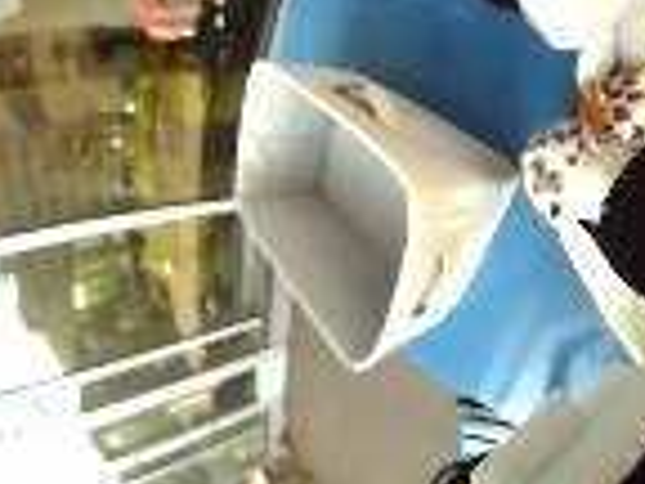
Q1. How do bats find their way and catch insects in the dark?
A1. Many bats use echolocation, making high-pitched calls and listening for the echoes.

Q2. Range to the white open container at [369, 203]? Reply in plain English.
A2. Relative to the camera, the white open container at [369, 203] sits at a depth of 50.3 centimeters.

Q3. between pixel [190, 244] and the spot at [584, 2] which is further from camera
Reply in plain English.
A3. Measured from the camera, the farther of pixel [190, 244] and the spot at [584, 2] is pixel [190, 244].

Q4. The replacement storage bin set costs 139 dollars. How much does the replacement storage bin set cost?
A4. 139 dollars

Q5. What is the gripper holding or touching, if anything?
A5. The photo is too blurry to make out the gripper clearly, so I can't tell whether it is holding or touching anything.

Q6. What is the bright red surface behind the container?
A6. The surface behind the container is blue, not red.

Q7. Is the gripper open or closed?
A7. Can't tell from this view

